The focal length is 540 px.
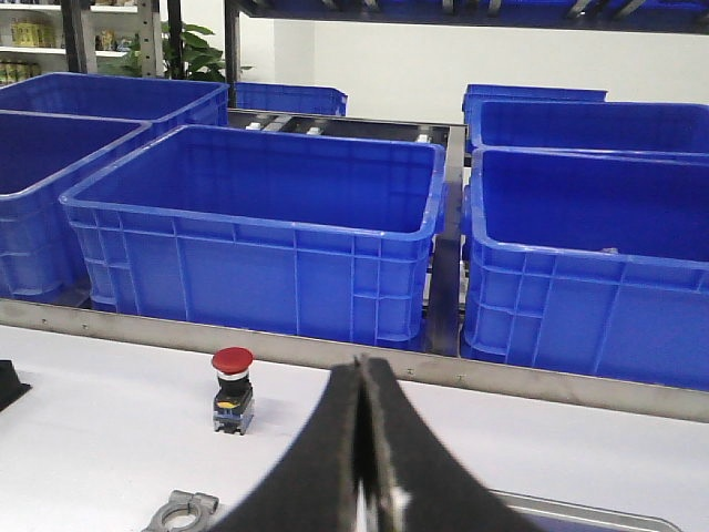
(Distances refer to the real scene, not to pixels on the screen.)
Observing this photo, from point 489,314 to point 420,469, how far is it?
0.524m

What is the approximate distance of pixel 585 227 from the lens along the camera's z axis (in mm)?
814

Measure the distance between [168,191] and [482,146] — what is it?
0.477 metres

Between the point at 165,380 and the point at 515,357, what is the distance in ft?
1.262

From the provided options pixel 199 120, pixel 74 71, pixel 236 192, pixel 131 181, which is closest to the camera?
pixel 131 181

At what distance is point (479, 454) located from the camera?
51.2 cm

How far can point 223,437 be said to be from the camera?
521 mm

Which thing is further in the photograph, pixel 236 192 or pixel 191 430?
pixel 236 192

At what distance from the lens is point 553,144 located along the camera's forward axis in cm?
105.8

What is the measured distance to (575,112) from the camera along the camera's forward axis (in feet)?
3.391

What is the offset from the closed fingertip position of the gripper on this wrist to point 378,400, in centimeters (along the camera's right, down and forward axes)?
(0.2, -0.7, -2.3)

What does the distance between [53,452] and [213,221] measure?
0.261m

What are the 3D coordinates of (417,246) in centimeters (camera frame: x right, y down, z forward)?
(6.7, -0.7, 55.5)

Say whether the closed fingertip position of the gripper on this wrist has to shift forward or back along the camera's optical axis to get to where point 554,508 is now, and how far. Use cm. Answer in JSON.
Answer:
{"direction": "forward", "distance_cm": 33.1}

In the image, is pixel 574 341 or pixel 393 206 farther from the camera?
pixel 393 206

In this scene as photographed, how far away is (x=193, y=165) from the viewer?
2.896 ft

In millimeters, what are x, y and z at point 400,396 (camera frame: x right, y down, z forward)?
(9, 25, 96)

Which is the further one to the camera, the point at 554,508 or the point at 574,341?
the point at 574,341

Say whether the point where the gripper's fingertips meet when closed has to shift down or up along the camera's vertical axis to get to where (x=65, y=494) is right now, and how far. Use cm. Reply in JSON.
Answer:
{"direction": "down", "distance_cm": 16.5}

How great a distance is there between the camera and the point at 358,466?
8.6cm

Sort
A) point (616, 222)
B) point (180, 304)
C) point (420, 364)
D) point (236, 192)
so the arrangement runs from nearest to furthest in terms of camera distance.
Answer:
point (420, 364) < point (180, 304) < point (616, 222) < point (236, 192)

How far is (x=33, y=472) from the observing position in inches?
18.57

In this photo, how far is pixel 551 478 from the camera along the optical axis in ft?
1.600

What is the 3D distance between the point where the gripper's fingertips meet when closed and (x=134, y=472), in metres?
0.436

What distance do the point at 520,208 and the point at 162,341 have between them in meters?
0.537

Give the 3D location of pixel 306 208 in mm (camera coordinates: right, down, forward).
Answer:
(-73, -73, 890)

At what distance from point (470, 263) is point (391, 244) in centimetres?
9.8
